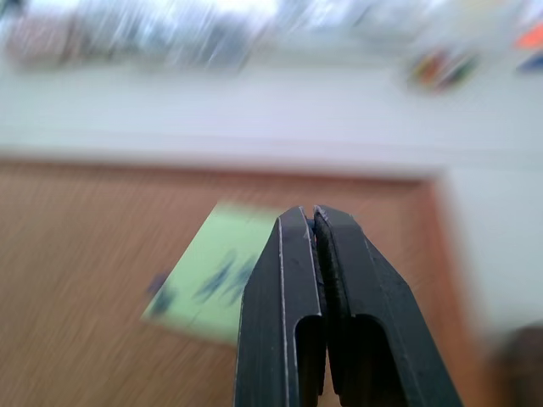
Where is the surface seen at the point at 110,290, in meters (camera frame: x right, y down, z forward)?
(-0.081, 0.045, 0.171)

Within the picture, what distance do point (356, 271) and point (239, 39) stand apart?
0.42 meters

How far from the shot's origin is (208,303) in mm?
157

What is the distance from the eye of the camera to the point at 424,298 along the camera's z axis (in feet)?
0.48

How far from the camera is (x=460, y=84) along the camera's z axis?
346 mm

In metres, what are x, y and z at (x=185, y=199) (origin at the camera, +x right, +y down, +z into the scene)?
(-0.055, -0.002, 0.226)

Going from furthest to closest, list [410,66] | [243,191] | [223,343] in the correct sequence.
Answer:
[410,66]
[243,191]
[223,343]

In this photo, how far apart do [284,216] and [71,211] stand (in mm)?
202

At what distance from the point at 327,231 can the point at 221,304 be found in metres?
0.10

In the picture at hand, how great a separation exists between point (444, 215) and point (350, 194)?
55mm

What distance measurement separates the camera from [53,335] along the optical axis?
5.99 inches

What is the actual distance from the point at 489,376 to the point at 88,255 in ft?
0.67

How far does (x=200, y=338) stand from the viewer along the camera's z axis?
0.14m

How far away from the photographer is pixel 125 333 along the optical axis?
148 millimetres

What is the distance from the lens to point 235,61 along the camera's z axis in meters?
0.43

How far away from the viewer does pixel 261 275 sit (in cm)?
6.8

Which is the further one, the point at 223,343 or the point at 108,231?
the point at 108,231

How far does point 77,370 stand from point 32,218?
0.14 m

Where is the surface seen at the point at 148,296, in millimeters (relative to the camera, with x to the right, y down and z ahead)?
(-59, 46, 165)

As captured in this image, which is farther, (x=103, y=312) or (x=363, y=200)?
(x=363, y=200)

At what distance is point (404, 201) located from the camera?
200 millimetres

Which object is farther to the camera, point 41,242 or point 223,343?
point 41,242

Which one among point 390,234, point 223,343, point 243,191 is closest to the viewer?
point 223,343
